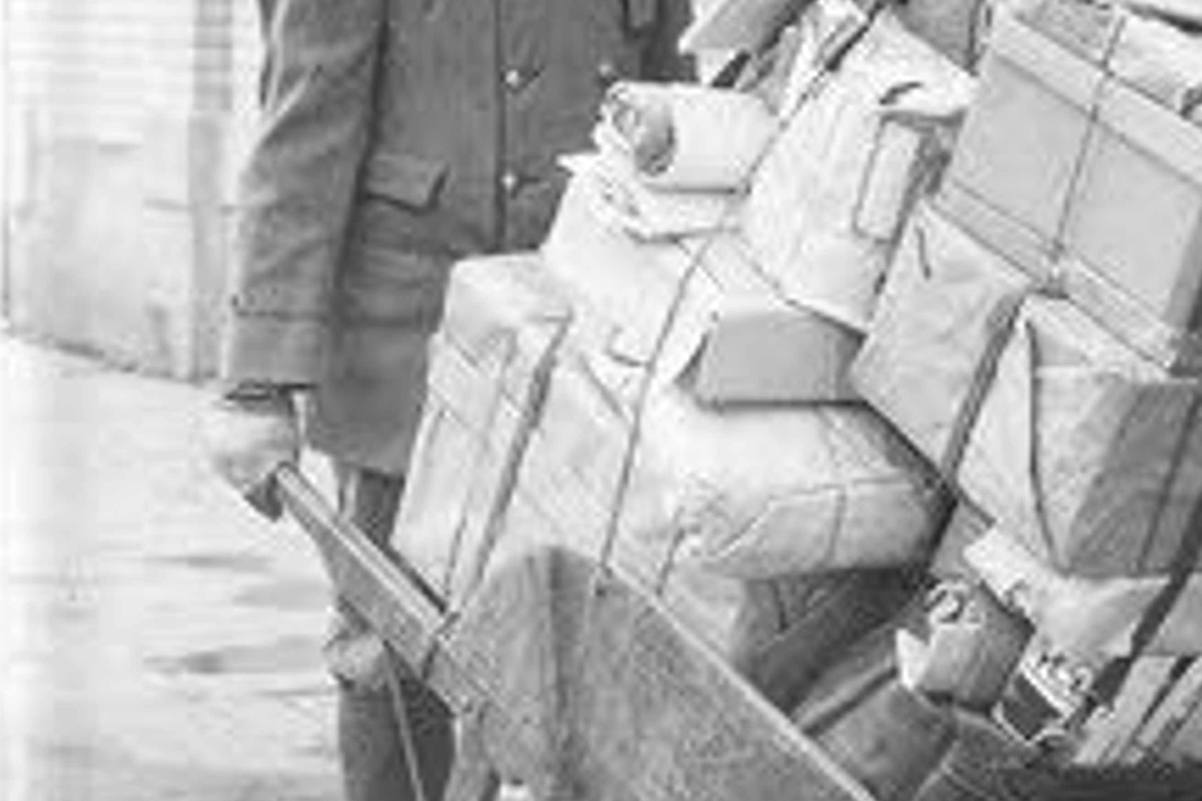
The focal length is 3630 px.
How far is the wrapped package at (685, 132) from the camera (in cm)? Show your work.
Endpoints: (598, 123), (767, 150)
Real size ≈ 20.0 cm
Apparent size = √((767 − 598)² + (150 − 123)²) = 171 px
Distance from the camera = focal length × real size ÷ apparent size = 3630 × 20.0 ÷ 171 = 424.6 cm
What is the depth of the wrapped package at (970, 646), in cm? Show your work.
Endpoints: (982, 584), (924, 700)
Real size ≈ 13.7 cm
Apparent size = √((982 − 924)² + (700 − 584)²) = 130 px
Distance from the camera = focal length × real size ÷ apparent size = 3630 × 13.7 ÷ 130 = 382.5 cm
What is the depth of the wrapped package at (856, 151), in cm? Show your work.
Endpoints: (910, 31), (785, 302)
Real size ≈ 32.9 cm
Apparent size = √((910 − 785)² + (302 − 31)²) = 298 px
Distance from the camera = focal length × real size ÷ apparent size = 3630 × 32.9 ÷ 298 = 400.8 cm
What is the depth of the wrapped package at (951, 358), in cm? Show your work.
Endpoints: (925, 200), (950, 481)
Real size ≈ 29.7 cm
Apparent size = √((950 − 925)² + (481 − 200)²) = 282 px
Distance from the camera = focal length × real size ÷ apparent size = 3630 × 29.7 ÷ 282 = 382.3 cm
